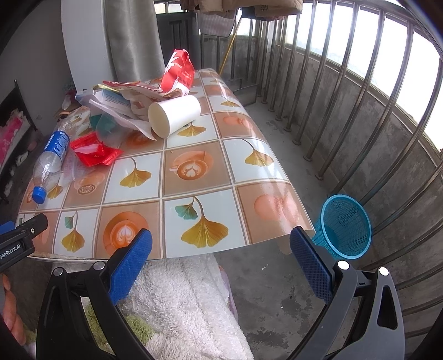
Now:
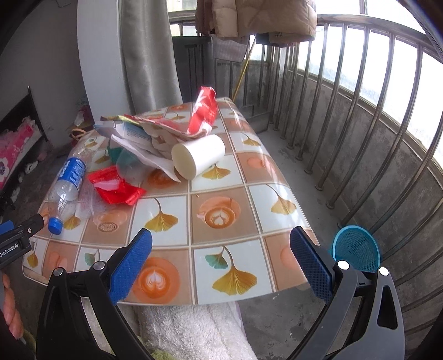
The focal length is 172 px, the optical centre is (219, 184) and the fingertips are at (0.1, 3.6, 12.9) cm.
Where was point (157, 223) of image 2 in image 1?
[131, 179]
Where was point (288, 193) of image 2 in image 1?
[265, 148]
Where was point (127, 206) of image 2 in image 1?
[105, 167]
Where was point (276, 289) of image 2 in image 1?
[249, 242]
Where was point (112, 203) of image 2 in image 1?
[91, 166]
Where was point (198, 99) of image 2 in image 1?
[171, 59]
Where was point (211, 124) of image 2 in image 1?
[187, 86]
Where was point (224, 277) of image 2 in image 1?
[193, 228]
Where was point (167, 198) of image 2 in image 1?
[142, 156]
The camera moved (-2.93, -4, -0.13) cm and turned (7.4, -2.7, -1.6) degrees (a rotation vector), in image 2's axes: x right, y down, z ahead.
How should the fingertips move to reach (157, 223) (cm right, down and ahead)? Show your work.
Match in image 1: (131, 179)
Lens distortion: too large to triangulate
Depth ≈ 24.9 cm
Right of the camera ≈ -9.6 cm
Down from the camera ≈ 6.1 cm
Offset = (right, down, depth) - fingertips = (-9.6, 6.1, 24.9) - (0.1, 3.6, 12.9) = (-9.7, 2.5, 12.0) cm
Between the fingers? no
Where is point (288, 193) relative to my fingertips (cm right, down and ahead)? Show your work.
Match in image 1: (265, 148)
Lens distortion: too large to triangulate
Depth ≈ 29.0 cm
Right of the camera ≈ 12.4 cm
Down from the camera ≈ 1.8 cm
Offset = (right, down, depth) - fingertips = (12.4, 1.8, 29.0) - (0.1, 3.6, 12.9) = (12.3, -1.8, 16.1) cm
Between the fingers? no
